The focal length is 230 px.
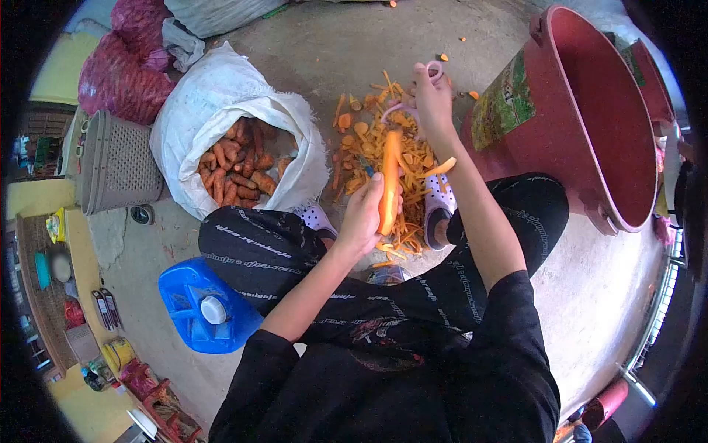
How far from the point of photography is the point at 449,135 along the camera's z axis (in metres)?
0.27

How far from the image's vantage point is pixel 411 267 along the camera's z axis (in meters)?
0.73

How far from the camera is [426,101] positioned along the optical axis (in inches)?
10.28

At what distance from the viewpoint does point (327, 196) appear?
2.386 feet

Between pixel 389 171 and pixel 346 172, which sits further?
pixel 346 172

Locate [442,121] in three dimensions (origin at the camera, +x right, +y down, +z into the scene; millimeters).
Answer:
(114, -133, 262)

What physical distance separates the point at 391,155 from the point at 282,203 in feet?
1.45

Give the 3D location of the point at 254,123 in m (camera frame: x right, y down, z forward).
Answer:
(-0.351, -0.344, 0.683)

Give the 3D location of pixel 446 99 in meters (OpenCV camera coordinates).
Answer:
(0.125, -0.169, 0.260)

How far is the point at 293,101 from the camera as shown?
60.5 centimetres

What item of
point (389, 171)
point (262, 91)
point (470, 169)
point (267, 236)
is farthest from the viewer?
point (262, 91)

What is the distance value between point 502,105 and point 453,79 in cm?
38.6

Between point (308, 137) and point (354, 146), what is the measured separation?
165 millimetres

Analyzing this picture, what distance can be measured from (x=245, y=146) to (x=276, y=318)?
631mm

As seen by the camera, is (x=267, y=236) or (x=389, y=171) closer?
(x=389, y=171)

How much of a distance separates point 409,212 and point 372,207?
1.294ft

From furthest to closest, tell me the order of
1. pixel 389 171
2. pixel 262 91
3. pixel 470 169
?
pixel 262 91 > pixel 389 171 > pixel 470 169

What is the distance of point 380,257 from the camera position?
732 mm

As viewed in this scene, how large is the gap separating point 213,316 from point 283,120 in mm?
536

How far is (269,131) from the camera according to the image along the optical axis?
70.2cm

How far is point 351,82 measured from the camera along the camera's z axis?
673 mm

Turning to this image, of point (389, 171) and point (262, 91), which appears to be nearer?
point (389, 171)

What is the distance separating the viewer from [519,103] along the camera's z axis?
0.28m
